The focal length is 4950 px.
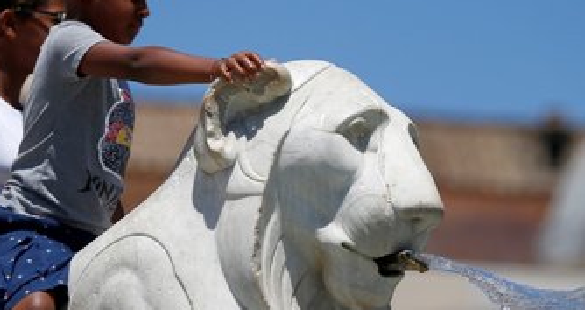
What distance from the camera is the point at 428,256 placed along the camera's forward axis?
9.49 meters

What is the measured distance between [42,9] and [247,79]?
1.48 metres

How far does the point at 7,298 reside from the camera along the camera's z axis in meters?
9.66

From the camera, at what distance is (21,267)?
972cm

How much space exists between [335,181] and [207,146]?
273 mm

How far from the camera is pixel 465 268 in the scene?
981 cm

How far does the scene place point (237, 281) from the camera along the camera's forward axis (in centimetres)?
939

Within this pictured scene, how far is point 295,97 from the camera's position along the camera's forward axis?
9.49 metres

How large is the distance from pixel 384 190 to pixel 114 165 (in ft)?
2.84

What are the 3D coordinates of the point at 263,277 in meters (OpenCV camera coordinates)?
(-0.05, 0.23, 9.35)

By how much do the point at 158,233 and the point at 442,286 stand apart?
60047 mm

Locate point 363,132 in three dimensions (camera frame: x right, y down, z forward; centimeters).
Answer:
(14, -4, 944)

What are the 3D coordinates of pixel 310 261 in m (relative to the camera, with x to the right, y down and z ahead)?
(0.04, 0.20, 9.44)

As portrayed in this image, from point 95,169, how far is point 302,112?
2.19 ft

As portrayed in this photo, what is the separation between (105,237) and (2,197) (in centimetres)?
38

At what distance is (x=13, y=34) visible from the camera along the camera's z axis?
35.5ft

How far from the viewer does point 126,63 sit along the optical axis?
376 inches

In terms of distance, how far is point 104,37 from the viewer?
9874mm
